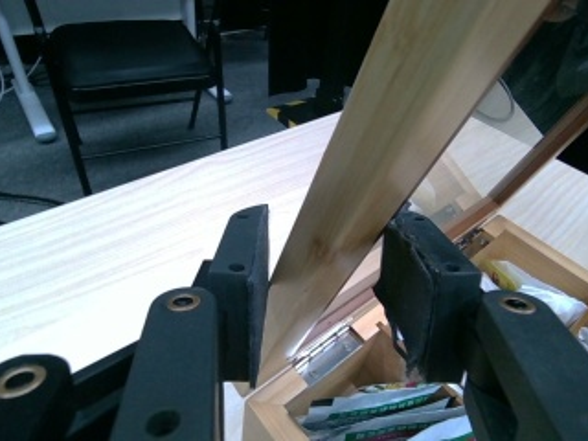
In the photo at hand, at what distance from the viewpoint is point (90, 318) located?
0.907ft

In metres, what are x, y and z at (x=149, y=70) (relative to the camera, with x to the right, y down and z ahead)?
(-0.373, -0.388, 1.029)

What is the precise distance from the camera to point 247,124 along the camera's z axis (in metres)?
1.681

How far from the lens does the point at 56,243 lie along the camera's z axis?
1.056 feet

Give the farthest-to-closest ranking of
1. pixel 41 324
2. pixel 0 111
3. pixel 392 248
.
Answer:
1. pixel 0 111
2. pixel 41 324
3. pixel 392 248

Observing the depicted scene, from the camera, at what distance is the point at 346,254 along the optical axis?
93 millimetres

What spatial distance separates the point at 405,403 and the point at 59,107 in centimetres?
113.8

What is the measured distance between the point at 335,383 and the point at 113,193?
0.278 m

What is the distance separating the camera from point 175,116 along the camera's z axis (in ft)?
5.466

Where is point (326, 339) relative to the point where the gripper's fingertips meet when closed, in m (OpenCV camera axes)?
(0.007, 0.053, 0.089)

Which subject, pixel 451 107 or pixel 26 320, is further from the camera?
pixel 26 320

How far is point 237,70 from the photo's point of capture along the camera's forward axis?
6.765ft

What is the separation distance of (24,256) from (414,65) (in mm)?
340

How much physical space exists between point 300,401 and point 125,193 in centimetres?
27.4

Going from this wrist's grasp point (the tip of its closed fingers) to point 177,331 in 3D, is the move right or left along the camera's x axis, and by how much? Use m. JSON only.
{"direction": "left", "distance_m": 0.028}

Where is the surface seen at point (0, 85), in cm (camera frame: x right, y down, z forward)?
(-123.6, -57.0, 166.8)

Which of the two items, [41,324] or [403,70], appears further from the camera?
[41,324]

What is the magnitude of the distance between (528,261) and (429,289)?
0.804ft

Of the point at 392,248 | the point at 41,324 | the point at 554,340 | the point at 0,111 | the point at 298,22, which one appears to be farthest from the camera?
the point at 0,111

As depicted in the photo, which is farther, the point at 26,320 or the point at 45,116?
the point at 45,116

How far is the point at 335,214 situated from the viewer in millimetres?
86

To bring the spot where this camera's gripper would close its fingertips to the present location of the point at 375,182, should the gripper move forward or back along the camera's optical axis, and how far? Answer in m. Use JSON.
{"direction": "back", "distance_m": 0.037}

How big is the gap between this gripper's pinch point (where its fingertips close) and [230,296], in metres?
0.044

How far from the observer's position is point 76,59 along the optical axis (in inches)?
40.41

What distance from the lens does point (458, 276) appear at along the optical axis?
0.072 m

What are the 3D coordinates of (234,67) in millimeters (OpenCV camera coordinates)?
(-314, -808, 2097)

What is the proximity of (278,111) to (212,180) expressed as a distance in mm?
1391
